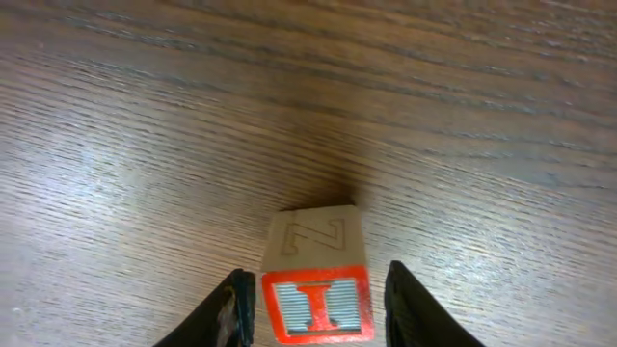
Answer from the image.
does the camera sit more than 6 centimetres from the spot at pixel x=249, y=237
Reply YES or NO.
YES
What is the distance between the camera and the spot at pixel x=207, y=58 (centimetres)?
Close to 9.1 centimetres.
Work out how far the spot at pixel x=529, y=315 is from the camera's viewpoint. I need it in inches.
About 5.0 inches from the camera.
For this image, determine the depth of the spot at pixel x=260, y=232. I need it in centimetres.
Around 11.7 centimetres.
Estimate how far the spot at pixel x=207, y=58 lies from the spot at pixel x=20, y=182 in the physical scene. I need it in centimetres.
8.9 centimetres or so.
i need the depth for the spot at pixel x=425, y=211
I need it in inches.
About 4.3 inches.
